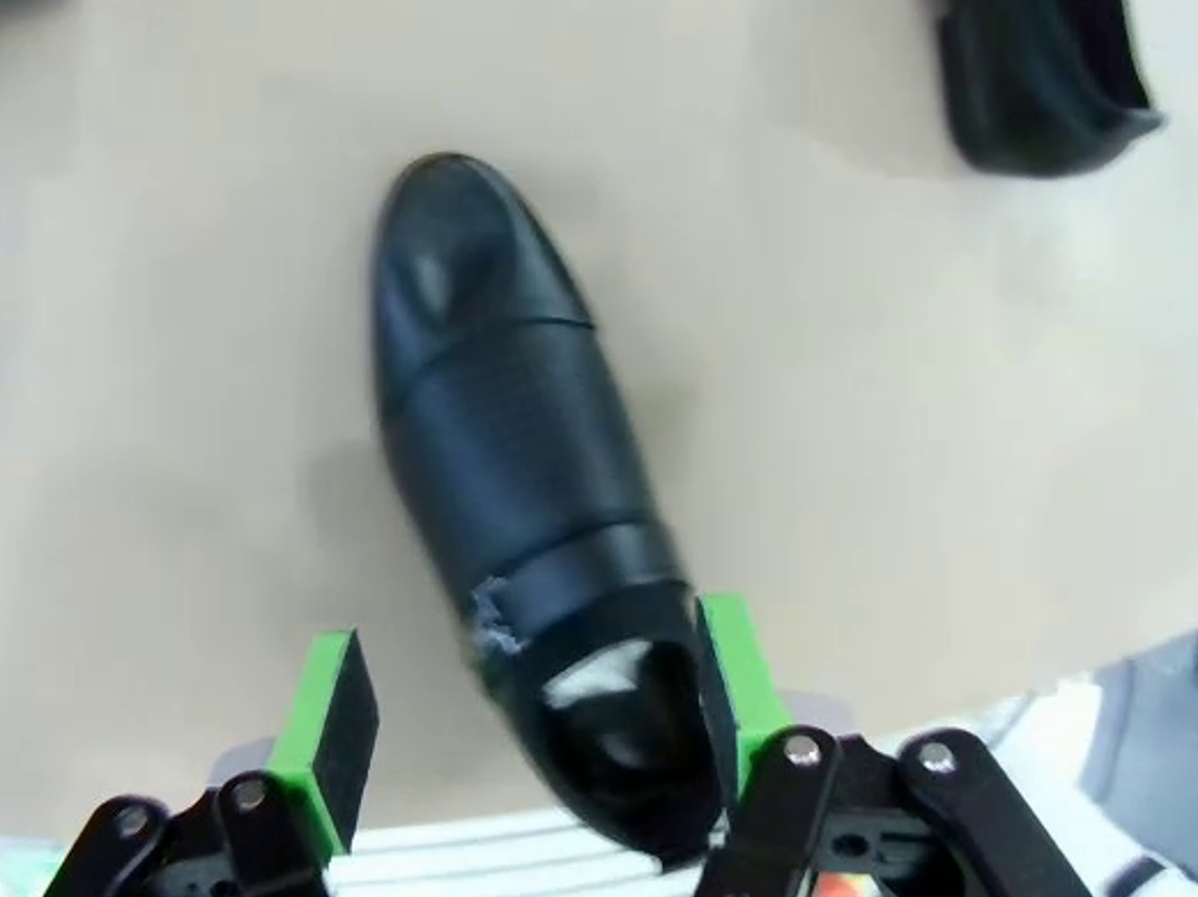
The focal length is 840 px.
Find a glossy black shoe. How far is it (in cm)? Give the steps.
Position in the image: (507, 435)
Edges: (430, 556), (644, 476)
Apparent size = √((644 − 430)² + (556 − 476)²) = 228 px
Actual size ≈ 8.0 cm
Distance = focal length × actual size ÷ apparent size = 840 × 8.0 ÷ 228 = 29.5 cm
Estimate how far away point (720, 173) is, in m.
0.325
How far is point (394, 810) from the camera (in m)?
0.358
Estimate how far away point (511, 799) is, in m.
0.365
